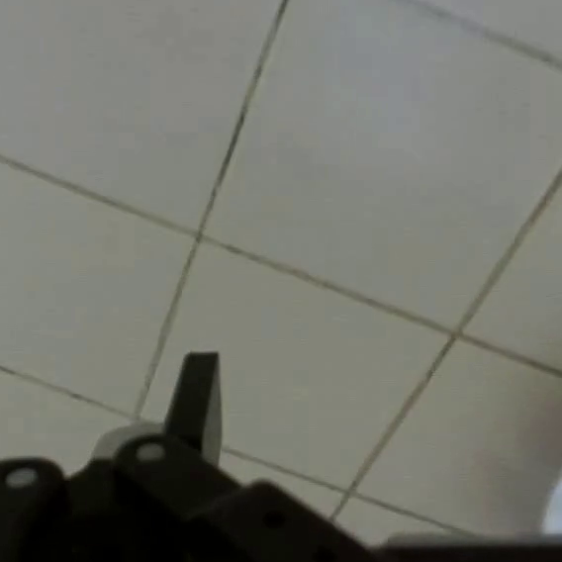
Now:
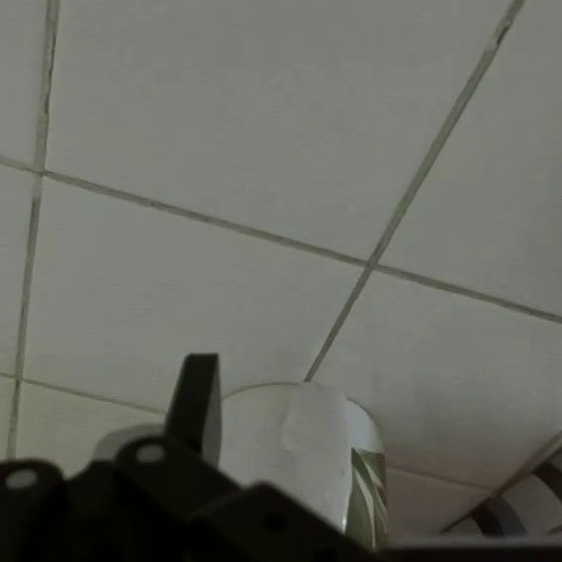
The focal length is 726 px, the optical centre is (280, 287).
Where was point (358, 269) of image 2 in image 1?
[341, 497]
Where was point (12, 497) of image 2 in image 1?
on the gripper
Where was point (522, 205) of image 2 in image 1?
[449, 468]
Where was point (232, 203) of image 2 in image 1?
[259, 449]
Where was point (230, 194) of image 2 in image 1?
[258, 444]
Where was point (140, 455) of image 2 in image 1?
on the gripper
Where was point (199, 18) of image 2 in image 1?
[249, 351]
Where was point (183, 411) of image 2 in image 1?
on the gripper
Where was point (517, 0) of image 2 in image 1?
[437, 360]
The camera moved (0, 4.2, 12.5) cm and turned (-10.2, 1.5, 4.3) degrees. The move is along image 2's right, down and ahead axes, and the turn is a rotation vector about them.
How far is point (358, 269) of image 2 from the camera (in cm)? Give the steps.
Match in image 1: (341, 497)
Lens distortion: small
Without the rotation = (341, 497) rotated by (10.2, -1.5, -4.3) degrees = (330, 358)
Disparity in y = 358 − 269 = 89 px
Pixels from centre = 358 − 287 = 71 px
Depth = (focal length × move down − pixels from centre × move ahead) / disparity = (726 × 4.2 − 71 × 12.5) / 89 = (3049.2 − 887.5) / 89 = 2161.7 / 89 = 24.3 cm
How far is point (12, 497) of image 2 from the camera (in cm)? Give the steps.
Match in image 1: it moves with the camera, so can't triangulate
Depth ≈ 10.3 cm
